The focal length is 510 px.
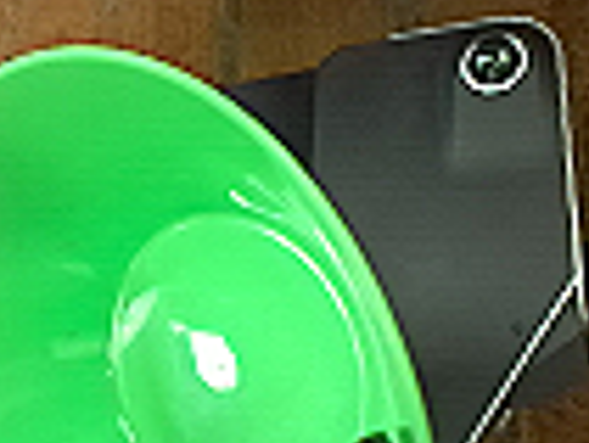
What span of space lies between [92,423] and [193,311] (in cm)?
5.7

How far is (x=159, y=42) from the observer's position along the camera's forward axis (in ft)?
3.205

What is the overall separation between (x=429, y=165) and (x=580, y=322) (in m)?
0.180

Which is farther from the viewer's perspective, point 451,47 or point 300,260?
point 451,47

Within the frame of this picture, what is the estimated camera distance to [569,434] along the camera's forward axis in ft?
1.926

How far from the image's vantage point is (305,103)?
56.4cm

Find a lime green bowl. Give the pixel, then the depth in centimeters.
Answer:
(131,322), 19.3 centimeters

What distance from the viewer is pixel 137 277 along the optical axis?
19.4 centimetres

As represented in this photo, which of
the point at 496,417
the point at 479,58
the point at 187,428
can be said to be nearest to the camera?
the point at 187,428

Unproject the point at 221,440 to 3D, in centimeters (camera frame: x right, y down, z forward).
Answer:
(-2.5, 7.6, 17.4)

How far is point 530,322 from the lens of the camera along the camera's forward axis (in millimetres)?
382

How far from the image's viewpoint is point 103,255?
0.635 ft

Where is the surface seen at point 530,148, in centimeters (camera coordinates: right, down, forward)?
(20.1, -6.2, 42.6)

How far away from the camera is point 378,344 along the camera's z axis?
108mm

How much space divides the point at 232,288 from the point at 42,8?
1.199m

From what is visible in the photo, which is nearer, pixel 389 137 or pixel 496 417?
pixel 496 417

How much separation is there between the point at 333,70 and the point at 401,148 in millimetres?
119

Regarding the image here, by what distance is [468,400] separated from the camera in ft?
1.241
